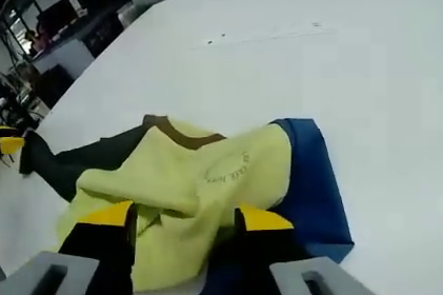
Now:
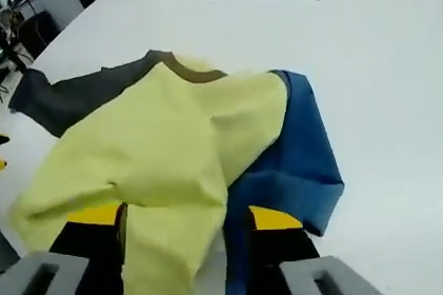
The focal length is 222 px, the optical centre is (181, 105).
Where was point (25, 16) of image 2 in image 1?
[40, 70]
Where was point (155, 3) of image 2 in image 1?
[154, 57]
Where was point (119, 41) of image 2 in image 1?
[120, 103]
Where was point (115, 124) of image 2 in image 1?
hidden
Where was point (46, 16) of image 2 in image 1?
[60, 70]
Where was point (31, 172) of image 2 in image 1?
[40, 238]
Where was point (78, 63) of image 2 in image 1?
[82, 128]
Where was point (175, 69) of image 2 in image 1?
[170, 134]
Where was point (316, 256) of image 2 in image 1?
on the gripper
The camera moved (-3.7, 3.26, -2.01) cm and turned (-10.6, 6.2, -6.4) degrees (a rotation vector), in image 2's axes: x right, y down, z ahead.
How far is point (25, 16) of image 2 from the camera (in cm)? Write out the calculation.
Same point in image 1: (40, 70)
Lens distortion: too large to triangulate
Estimated depth ≈ 207.7 cm
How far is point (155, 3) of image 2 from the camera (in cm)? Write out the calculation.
Same point in image 1: (154, 57)
Lens distortion: too large to triangulate
Estimated depth ≈ 51.6 cm
